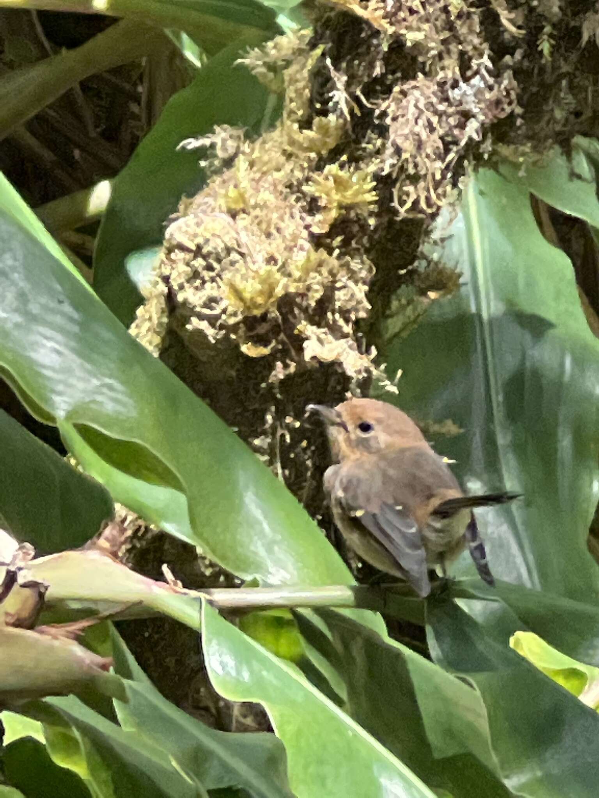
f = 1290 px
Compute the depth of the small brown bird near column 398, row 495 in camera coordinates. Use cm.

52.1 cm

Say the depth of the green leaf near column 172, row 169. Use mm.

665 mm

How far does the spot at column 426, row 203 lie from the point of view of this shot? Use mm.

605 mm

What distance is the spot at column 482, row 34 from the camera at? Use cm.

59.6 cm

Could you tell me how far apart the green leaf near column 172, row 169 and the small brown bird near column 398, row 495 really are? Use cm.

23.9 cm

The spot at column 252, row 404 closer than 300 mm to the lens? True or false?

False

